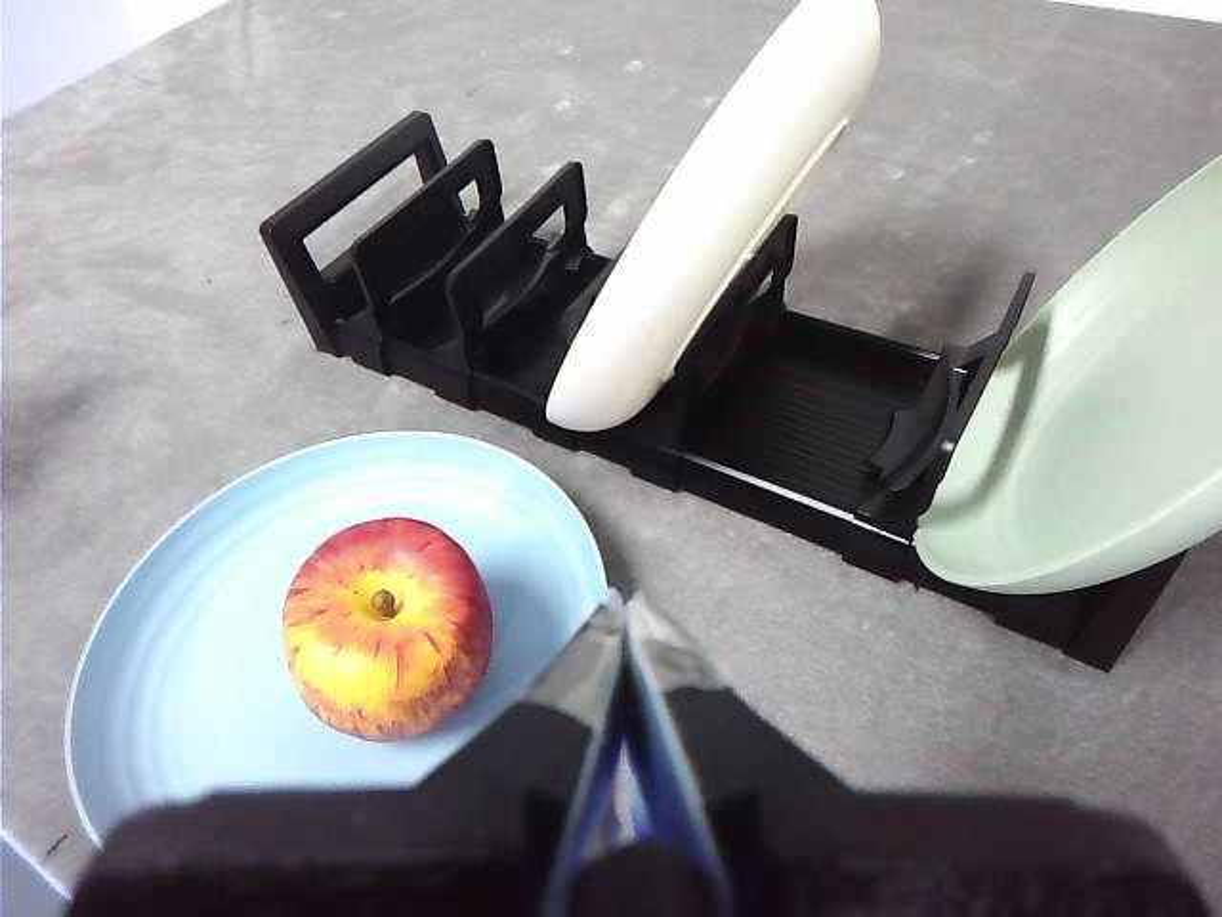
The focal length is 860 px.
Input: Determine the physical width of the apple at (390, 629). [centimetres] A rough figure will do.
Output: 7 cm
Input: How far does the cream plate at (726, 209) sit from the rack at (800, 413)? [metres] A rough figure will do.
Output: 0.17 m
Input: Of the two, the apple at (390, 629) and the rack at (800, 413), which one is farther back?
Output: the rack
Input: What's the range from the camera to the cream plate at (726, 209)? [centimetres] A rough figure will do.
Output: 25 cm
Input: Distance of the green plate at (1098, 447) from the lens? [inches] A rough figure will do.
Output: 12 in
